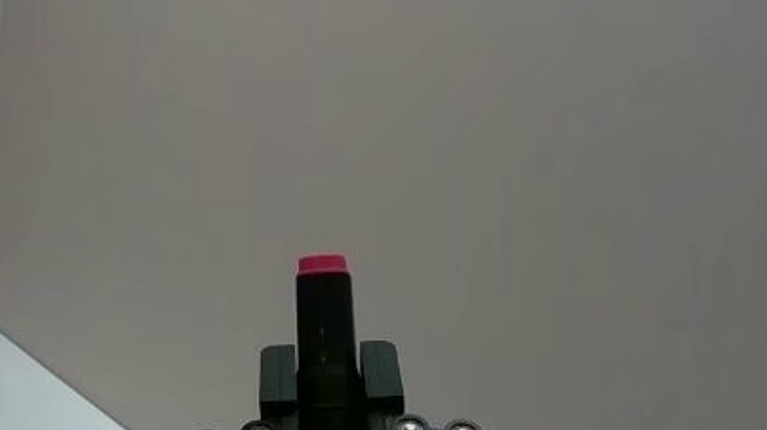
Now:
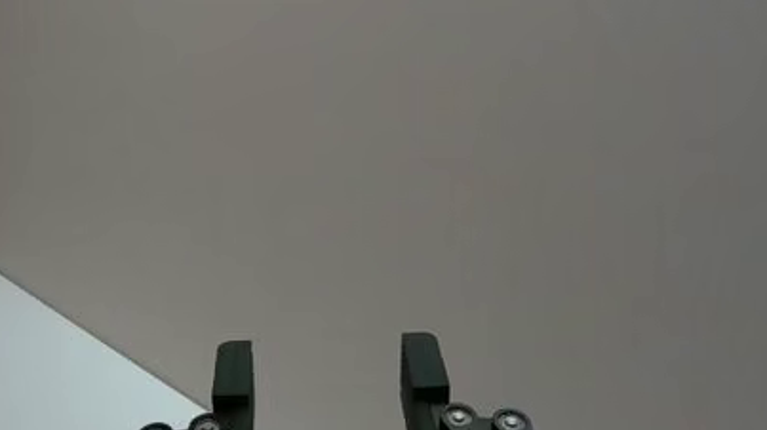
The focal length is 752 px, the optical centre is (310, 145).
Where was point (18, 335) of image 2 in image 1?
[13, 394]
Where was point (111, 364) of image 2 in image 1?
[105, 428]
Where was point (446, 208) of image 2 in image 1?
[448, 292]
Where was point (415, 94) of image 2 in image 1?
[422, 178]
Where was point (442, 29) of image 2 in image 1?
[450, 118]
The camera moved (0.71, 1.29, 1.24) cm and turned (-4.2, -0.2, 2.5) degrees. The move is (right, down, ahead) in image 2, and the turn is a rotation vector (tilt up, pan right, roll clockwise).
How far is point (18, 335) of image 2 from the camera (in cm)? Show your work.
Same point in image 1: (13, 394)
Lens distortion: small
With the camera's turn undone = (13, 394) rotated by (4.2, 0.2, -2.5) degrees = (32, 346)
Disparity in x = 32 - 18 = 14 px
Pixels from centre = 32 - 310 = -278 px
Depth = (focal length * move right - pixels from centre * move ahead) / disparity = (752 * 0.71 - (-278) * 1.24) / 14 = (533.92 - (-344.72)) / 14 = 878.64 / 14 = 62.8 cm
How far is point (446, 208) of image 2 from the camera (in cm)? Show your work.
Same point in image 1: (448, 292)
Lens distortion: small
With the camera's turn undone = (448, 292) rotated by (4.2, 0.2, -2.5) degrees = (454, 229)
Disparity in y = 229 - 208 = 21 px
Pixels from centre = 229 - 145 = 84 px
Depth = (focal length * move down - pixels from centre * move ahead) / disparity = (752 * 1.29 - 84 * 1.24) / 21 = (970.08 - 104.16) / 21 = 865.92 / 21 = 41.2 cm
